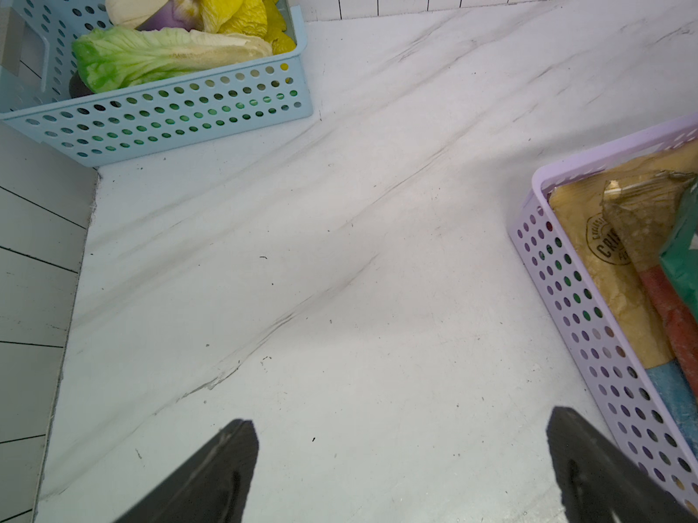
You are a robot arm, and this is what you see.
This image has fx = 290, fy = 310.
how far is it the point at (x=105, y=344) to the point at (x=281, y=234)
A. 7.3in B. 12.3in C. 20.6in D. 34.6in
A. 7.3in
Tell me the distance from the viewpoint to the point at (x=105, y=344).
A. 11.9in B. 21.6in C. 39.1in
A. 11.9in
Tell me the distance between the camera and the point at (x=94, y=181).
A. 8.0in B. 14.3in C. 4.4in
B. 14.3in
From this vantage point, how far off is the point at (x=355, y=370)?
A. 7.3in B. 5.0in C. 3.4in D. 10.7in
D. 10.7in
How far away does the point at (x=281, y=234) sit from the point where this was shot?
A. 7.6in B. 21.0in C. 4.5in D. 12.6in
D. 12.6in
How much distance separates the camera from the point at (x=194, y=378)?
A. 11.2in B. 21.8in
A. 11.2in
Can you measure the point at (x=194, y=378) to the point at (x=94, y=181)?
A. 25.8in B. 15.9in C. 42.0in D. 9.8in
D. 9.8in
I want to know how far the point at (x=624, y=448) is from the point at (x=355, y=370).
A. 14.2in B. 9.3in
B. 9.3in
